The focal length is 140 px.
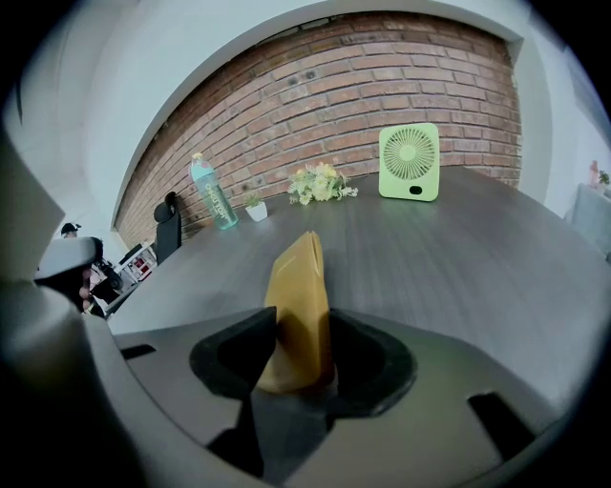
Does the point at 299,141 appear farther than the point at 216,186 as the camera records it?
Yes

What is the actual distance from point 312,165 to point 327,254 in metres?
0.496

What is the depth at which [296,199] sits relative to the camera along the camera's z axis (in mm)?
456

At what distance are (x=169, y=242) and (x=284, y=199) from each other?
32.96 inches

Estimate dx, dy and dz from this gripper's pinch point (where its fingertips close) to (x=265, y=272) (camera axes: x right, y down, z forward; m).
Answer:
(-0.052, -0.004, 0.108)

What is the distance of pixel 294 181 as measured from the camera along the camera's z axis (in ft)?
1.436

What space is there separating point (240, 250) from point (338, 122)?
56.6cm

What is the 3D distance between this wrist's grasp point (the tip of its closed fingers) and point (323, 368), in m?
0.048

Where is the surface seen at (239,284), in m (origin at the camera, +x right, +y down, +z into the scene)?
(-0.101, 0.069, 0.207)

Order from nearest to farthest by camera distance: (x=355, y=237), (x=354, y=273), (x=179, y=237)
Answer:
(x=354, y=273)
(x=355, y=237)
(x=179, y=237)

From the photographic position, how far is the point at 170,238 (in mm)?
731

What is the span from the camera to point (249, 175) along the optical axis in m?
0.654

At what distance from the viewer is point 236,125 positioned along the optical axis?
1.707 ft

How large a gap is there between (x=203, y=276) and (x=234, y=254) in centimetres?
8.0

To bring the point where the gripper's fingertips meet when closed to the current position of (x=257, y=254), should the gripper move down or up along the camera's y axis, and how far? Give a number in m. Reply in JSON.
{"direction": "up", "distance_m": 0.026}

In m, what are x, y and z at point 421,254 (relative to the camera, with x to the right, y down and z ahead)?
(0.145, 0.018, 0.149)

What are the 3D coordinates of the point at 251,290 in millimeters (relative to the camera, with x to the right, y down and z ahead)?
(-74, 70, 189)

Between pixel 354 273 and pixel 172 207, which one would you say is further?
pixel 172 207

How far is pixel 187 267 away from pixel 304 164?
1.855 feet

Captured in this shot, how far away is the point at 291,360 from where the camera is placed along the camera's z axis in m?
0.085

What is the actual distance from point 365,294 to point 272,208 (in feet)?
1.470

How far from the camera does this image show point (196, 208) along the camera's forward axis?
85.1 centimetres

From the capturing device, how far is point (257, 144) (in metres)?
0.560

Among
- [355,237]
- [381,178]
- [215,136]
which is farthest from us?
[215,136]

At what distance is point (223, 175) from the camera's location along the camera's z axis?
0.680 metres

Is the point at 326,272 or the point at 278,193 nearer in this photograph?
the point at 326,272

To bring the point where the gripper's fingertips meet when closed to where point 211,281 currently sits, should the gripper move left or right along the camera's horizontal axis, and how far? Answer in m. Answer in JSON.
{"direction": "left", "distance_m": 0.164}
